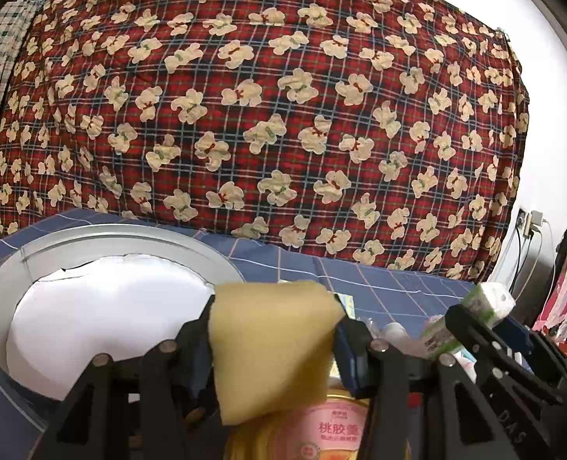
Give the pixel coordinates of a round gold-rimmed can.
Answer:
(319,444)

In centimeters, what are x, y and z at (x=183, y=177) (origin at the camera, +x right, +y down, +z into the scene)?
(-19.5, -10.5, 43.4)

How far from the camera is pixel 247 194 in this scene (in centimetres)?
46.0

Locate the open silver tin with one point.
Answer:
(3, 285)

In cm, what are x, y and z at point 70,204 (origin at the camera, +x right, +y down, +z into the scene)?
(-57.8, -7.8, 45.4)

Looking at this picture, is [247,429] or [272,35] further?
[272,35]

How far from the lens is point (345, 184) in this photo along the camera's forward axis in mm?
469

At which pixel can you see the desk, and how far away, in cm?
[378,280], 46.0 cm

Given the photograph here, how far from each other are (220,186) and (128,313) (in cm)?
30.4

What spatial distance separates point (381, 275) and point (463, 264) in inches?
12.88

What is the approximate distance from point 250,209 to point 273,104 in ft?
0.692

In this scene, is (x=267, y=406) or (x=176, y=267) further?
(x=176, y=267)

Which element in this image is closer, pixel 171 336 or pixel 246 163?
pixel 171 336

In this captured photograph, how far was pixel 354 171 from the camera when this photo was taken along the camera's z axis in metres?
0.461

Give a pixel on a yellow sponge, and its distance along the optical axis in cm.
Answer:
(273, 347), 8.5 cm

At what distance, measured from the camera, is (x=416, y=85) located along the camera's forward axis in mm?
400

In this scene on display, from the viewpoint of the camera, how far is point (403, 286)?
1.483 feet

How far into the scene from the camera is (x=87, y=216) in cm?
41.3

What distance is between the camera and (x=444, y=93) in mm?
416

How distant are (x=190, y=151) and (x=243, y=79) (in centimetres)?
17.2

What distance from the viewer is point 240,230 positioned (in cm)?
49.3
